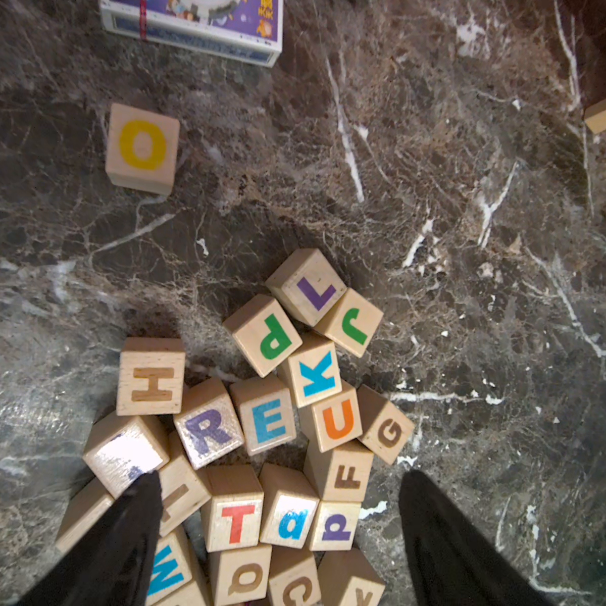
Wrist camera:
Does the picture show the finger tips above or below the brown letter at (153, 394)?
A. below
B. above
A
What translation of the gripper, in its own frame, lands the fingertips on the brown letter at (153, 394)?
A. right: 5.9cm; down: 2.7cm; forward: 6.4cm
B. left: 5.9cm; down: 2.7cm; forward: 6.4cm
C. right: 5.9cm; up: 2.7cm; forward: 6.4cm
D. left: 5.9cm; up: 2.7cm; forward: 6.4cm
B
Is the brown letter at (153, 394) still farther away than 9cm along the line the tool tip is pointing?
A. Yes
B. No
B
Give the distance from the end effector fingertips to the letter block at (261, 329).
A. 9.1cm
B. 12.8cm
A
